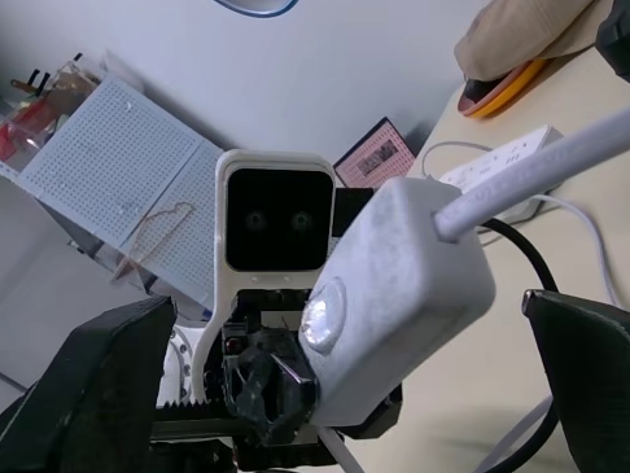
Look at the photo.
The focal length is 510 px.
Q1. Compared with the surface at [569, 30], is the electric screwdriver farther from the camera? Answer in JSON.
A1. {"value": null}

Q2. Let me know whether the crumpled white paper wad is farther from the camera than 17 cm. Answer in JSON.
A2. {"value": null}

Q3. Find the switch. Give the pixel, then the depth in cm. Answer in JSON.
A3. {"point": [396, 296], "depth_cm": 7}

